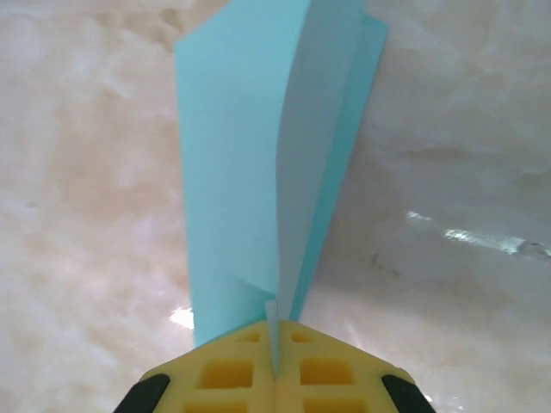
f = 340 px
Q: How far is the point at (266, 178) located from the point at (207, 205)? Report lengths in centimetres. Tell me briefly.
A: The point at (207, 205) lies at a distance from the point at (266, 178) of about 3.0 cm.
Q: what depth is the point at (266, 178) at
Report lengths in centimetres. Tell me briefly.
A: The point at (266, 178) has a depth from the camera of 14.6 cm.
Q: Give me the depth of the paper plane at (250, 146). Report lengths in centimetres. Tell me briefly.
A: Seen from the camera, the paper plane at (250, 146) lies at a depth of 14.8 cm.
